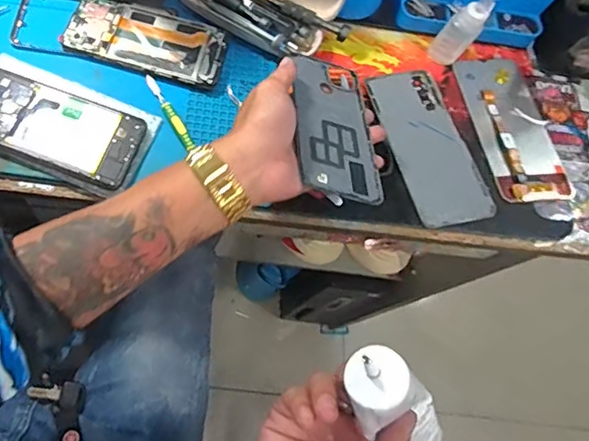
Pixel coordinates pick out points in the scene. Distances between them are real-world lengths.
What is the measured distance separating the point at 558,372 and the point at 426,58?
3.476ft

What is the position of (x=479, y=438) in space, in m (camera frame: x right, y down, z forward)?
(0.404, 0.493, 1.443)

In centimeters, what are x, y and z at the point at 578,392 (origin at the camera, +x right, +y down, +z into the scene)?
(58.4, 35.0, 135.9)

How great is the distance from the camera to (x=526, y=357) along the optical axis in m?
1.46

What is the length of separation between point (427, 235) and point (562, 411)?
1042mm

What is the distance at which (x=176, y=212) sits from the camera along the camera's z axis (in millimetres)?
356

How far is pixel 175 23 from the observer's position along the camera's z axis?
1.596 feet

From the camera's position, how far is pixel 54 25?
1.488 feet

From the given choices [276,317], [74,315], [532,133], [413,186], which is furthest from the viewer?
[276,317]

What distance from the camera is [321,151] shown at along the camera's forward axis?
1.433ft

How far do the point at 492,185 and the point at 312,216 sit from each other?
174 millimetres

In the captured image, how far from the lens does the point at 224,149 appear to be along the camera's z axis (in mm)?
377

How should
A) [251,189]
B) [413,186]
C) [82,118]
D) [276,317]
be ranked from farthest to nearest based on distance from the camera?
1. [276,317]
2. [413,186]
3. [82,118]
4. [251,189]

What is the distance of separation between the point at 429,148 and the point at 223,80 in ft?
0.68

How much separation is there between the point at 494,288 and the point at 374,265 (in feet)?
2.77

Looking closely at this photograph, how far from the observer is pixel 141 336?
56.0cm

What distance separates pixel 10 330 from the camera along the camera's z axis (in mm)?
308

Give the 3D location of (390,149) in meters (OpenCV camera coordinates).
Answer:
(0.084, -0.071, 0.509)

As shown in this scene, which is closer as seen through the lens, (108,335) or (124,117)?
(124,117)

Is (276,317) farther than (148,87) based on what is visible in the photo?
Yes

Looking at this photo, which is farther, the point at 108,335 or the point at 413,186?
the point at 108,335

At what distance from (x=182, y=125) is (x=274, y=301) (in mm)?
756

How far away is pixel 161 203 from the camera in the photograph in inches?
13.80
